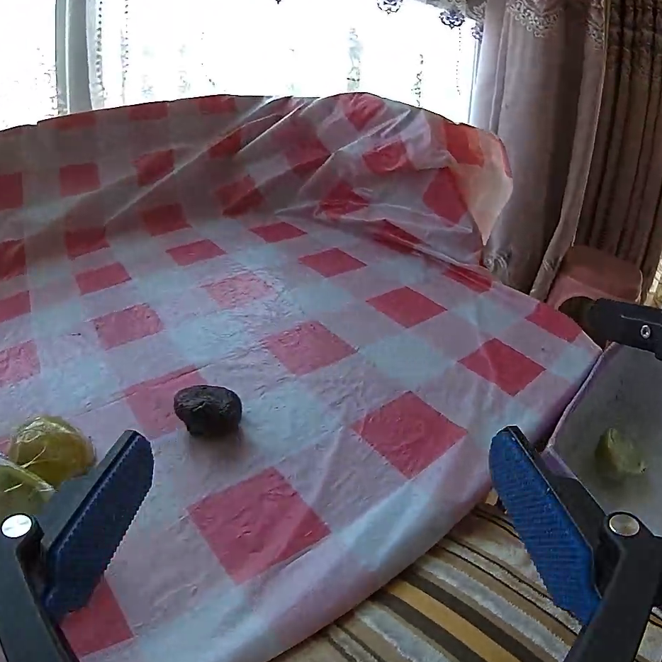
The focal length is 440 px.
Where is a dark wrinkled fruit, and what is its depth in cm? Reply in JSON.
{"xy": [207, 409], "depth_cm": 24.1}
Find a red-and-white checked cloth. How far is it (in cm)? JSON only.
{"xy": [292, 356], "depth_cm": 33.1}
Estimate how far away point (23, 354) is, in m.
0.308
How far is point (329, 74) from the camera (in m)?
0.808
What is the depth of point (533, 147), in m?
0.985
